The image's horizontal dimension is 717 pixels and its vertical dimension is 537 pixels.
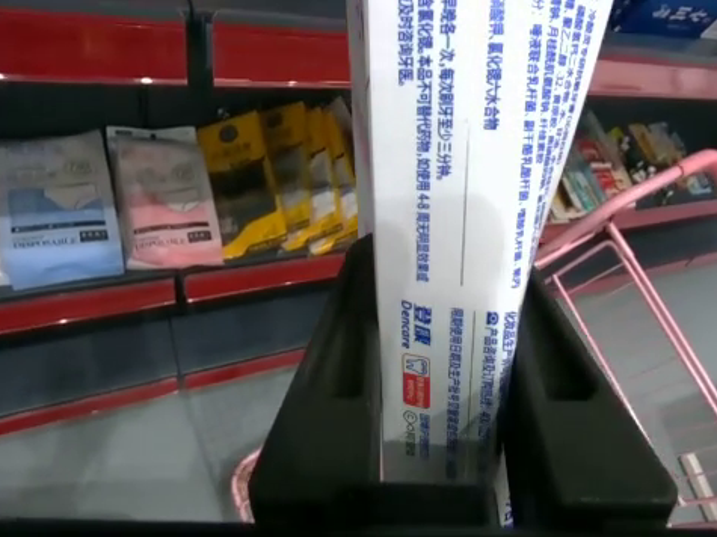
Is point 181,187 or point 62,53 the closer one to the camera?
point 62,53

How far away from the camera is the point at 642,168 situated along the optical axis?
1.163 metres

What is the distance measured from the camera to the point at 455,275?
7.8cm

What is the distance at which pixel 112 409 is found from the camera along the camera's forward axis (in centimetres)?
98.4

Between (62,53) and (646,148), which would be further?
(646,148)

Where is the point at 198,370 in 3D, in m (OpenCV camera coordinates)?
(-0.322, 0.208, 1.021)

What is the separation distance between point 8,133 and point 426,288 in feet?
2.611

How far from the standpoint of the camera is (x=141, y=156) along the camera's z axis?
69.9 centimetres

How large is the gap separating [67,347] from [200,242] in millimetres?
477

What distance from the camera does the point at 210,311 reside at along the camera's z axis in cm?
106.3

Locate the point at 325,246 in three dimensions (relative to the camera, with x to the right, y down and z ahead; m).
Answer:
(-0.049, -0.031, 0.741)

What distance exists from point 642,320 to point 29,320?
157.9 centimetres

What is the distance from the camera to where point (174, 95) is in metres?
0.729

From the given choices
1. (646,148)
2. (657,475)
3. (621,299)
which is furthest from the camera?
(621,299)

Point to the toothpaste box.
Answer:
(470,133)

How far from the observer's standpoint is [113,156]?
687mm

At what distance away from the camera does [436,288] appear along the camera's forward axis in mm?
80

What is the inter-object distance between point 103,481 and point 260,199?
0.630 meters
